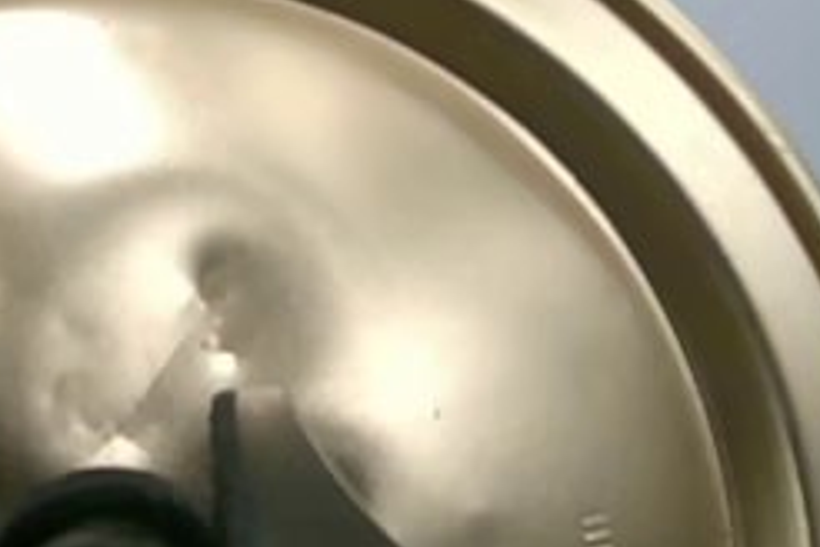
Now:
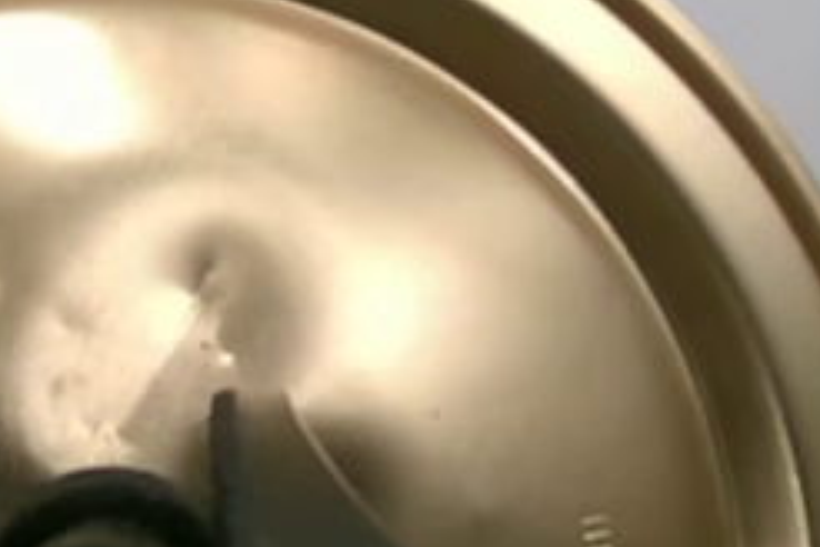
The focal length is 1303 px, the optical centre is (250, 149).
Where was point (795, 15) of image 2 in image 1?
out of view
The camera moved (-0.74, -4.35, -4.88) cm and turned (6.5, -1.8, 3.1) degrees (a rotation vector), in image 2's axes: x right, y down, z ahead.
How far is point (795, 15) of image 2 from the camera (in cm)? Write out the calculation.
Same point in image 1: out of view, so can't triangulate
Depth: about 47.7 cm
